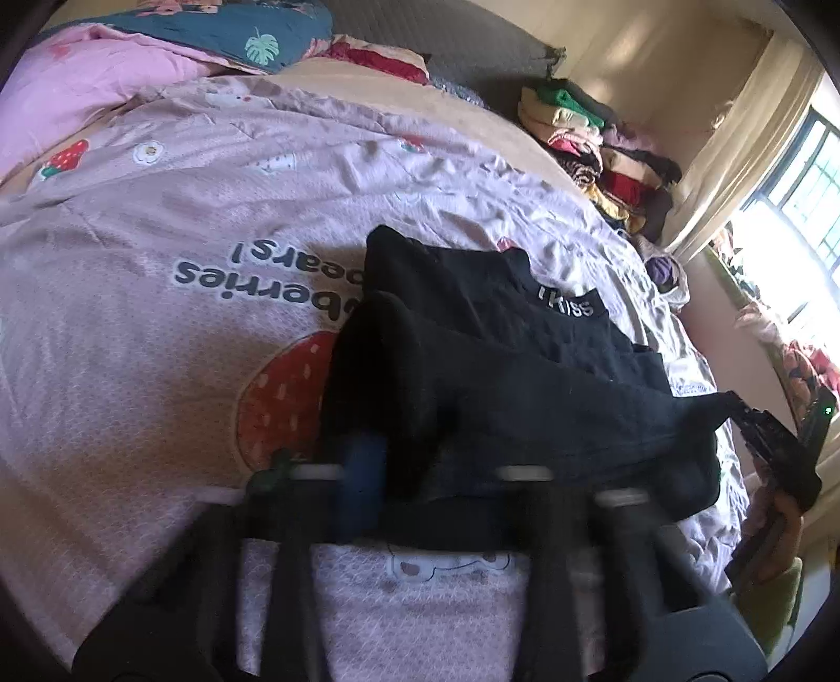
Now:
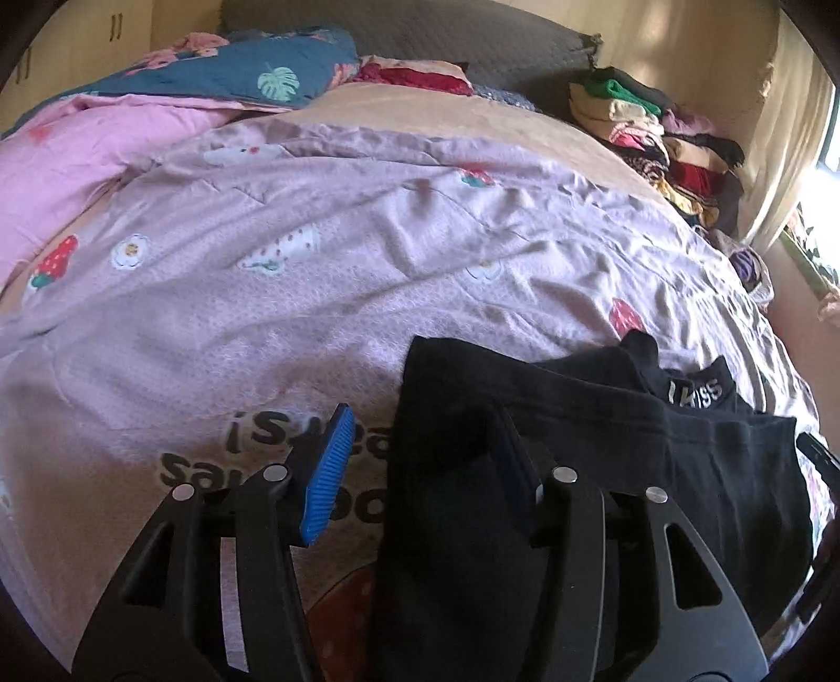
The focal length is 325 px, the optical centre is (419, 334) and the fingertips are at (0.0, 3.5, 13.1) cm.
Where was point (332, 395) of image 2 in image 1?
[302, 240]
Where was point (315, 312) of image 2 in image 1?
[294, 199]
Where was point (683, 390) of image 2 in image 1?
[552, 293]
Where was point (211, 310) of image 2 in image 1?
[221, 190]
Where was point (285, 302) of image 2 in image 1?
[272, 194]
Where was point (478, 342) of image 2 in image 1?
[397, 230]
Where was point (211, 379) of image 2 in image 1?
[221, 225]
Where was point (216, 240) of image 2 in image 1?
[219, 154]
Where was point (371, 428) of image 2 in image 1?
[324, 261]
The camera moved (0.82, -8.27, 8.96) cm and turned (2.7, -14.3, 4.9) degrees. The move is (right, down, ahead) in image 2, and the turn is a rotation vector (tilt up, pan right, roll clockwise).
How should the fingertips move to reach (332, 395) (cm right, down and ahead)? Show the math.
Match in image 1: (302, 240)
Lens distortion: too large to triangulate
Depth ≈ 15.0 cm
Right of the camera ≈ -4.2 cm
Down from the camera ≈ 3.0 cm
From the fingertips = (right, down, depth) - fingertips = (-4.2, 3.0, 15.0) - (0.0, 3.5, 13.1) = (-4.2, -0.5, 1.9) cm
Would the fingertips close on that exact spot? no
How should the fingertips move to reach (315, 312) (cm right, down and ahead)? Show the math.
Match in image 1: (294, 199)
Lens distortion: too large to triangulate
Depth ≈ 17.8 cm
Right of the camera ≈ -5.9 cm
Down from the camera ≈ -1.2 cm
From the fingertips = (right, down, depth) - fingertips = (-5.9, -1.2, 17.8) - (0.0, 3.5, 13.1) = (-5.9, -4.7, 4.7) cm
Would the fingertips close on that exact spot? no
